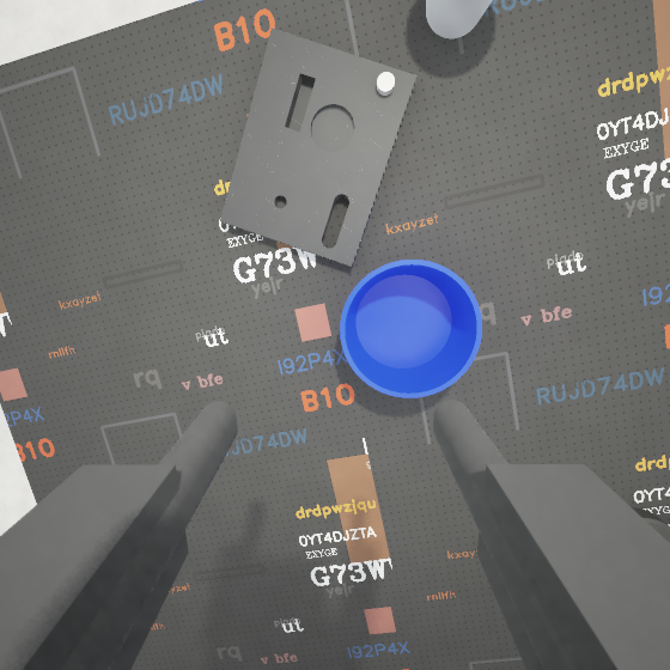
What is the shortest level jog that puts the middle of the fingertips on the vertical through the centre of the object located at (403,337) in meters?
0.05m.

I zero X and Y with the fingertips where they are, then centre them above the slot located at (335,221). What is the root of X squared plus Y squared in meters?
0.11m.

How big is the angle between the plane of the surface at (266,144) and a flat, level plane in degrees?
0 deg.

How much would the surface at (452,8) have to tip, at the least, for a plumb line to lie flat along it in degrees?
8 deg.

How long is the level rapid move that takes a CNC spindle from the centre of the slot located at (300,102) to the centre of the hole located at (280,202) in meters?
0.09m.

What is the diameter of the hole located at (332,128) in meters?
0.04m.

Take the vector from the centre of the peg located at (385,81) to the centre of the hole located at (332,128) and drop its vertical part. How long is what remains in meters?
0.06m.

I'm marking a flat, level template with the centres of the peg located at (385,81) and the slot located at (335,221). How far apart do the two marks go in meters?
0.13m.

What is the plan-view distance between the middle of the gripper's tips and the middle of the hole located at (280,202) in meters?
0.15m.

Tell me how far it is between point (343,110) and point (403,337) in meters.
0.23m.

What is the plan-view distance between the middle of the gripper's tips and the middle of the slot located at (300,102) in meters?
0.22m.

